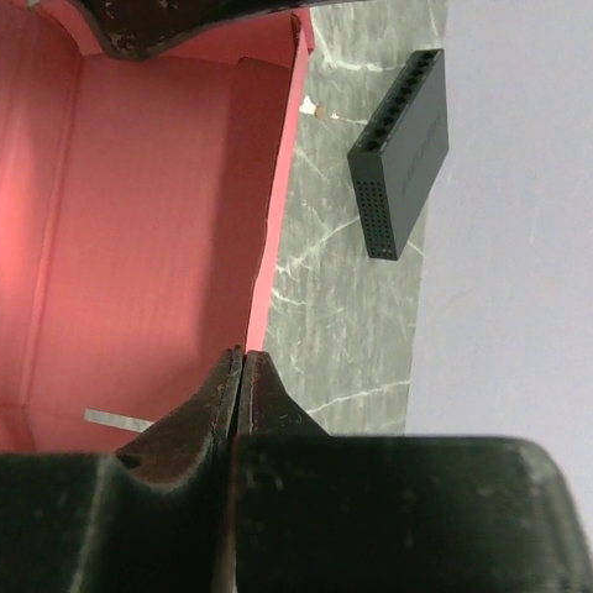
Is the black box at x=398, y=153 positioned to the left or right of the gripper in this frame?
right

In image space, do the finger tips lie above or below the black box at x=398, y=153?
below

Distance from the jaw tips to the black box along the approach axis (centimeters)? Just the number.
25.2

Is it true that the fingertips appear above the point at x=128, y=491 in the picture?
yes

